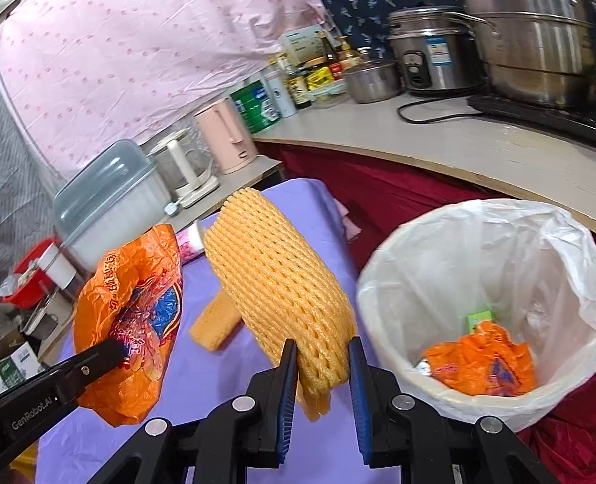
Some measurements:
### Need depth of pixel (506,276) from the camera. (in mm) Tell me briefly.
Pixel (506,276) appears at a camera distance of 316 millimeters.

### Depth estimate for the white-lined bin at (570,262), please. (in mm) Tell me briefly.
The depth of the white-lined bin at (570,262) is 187 millimeters.

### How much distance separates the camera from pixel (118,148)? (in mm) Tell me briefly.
Pixel (118,148) appears at a camera distance of 774 millimeters.

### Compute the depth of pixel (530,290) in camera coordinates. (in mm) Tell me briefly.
Pixel (530,290) appears at a camera distance of 276 millimeters.

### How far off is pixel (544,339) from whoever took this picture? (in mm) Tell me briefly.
The camera is separated from pixel (544,339) by 249 millimeters.

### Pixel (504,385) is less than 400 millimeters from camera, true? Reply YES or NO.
YES

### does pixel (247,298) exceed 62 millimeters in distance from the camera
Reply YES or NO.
YES

